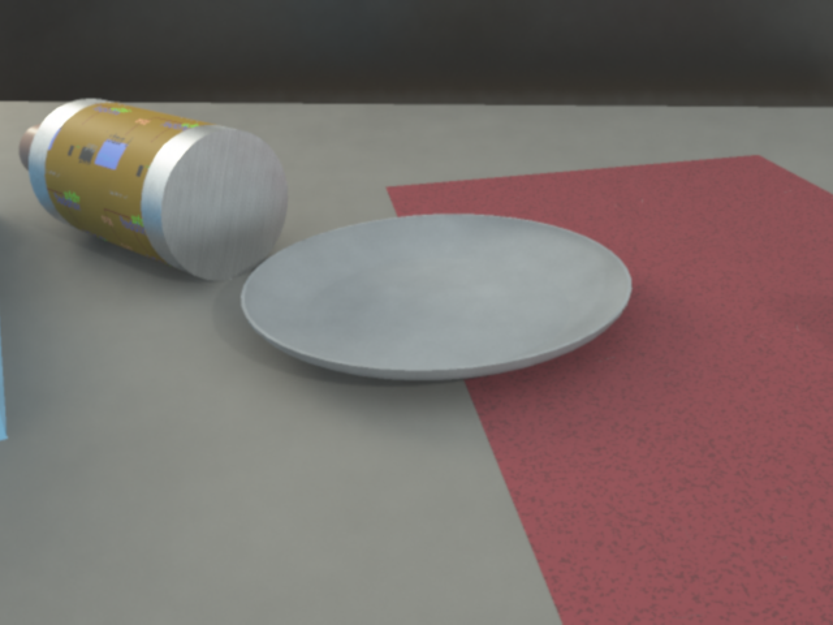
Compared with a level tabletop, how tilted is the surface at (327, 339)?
0 deg
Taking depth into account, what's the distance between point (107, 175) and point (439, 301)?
16.0 cm
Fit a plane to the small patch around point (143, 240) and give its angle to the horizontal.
71 deg
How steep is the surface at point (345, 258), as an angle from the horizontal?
22 deg
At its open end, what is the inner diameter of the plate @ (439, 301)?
15.3 cm
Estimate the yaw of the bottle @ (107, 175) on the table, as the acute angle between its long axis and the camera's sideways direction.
43 deg
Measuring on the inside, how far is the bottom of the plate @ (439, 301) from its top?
1.3 cm
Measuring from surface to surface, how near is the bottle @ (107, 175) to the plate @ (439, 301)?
2.3 cm
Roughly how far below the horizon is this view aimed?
25 deg
